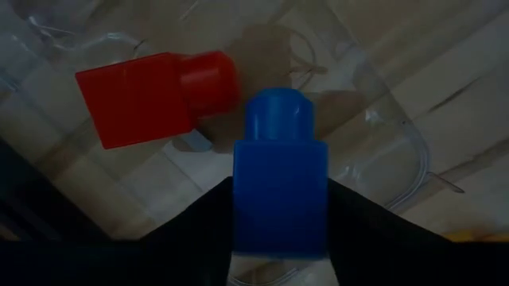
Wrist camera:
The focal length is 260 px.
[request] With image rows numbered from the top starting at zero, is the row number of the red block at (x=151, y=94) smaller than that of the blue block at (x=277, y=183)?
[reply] Yes
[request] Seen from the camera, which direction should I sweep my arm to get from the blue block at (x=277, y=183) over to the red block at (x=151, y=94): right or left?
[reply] Left
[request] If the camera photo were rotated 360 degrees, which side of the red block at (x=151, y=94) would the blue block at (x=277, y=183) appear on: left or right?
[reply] Right
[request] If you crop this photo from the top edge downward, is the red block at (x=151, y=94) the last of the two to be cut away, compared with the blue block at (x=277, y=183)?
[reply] No
